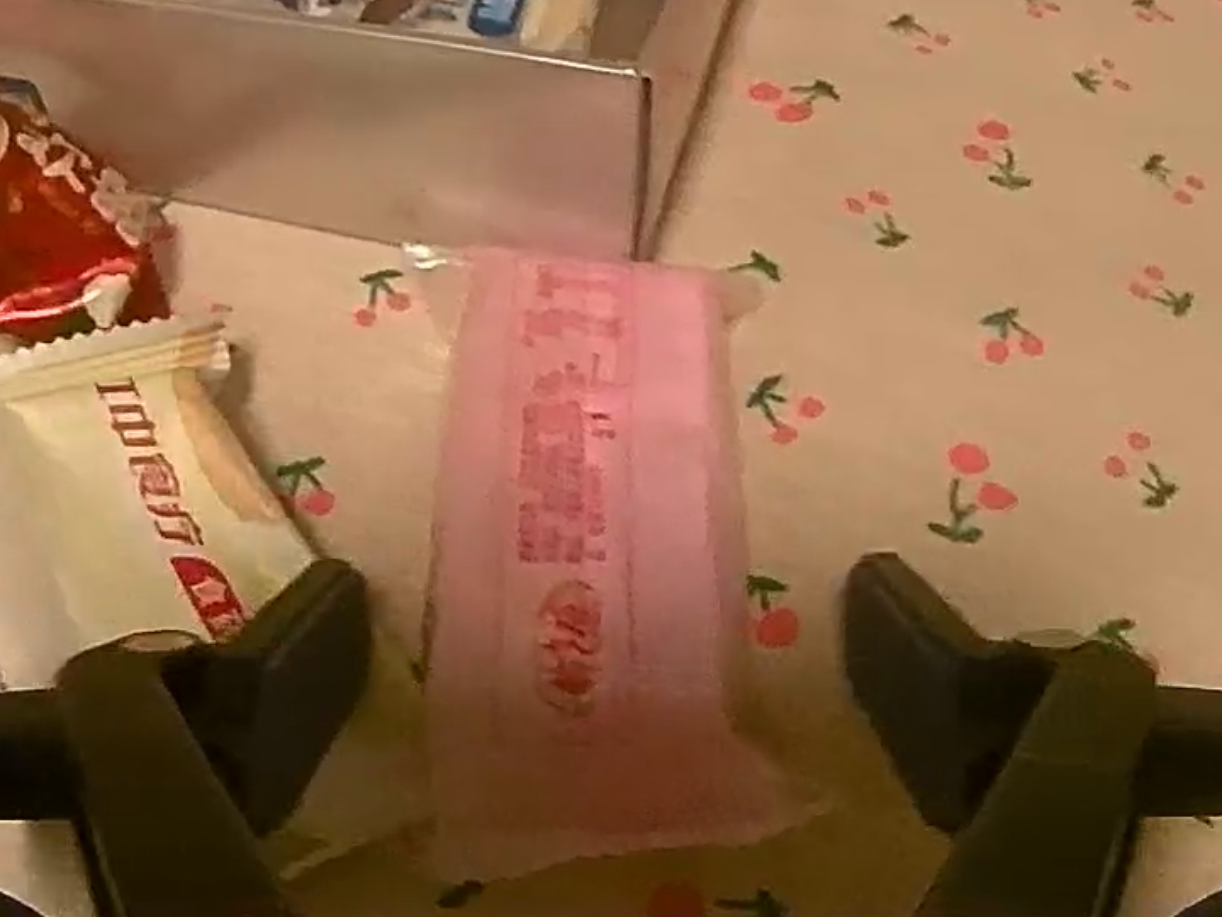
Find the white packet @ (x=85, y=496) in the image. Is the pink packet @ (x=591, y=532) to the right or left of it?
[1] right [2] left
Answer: [1]
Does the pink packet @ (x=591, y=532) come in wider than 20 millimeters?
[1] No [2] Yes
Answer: [2]
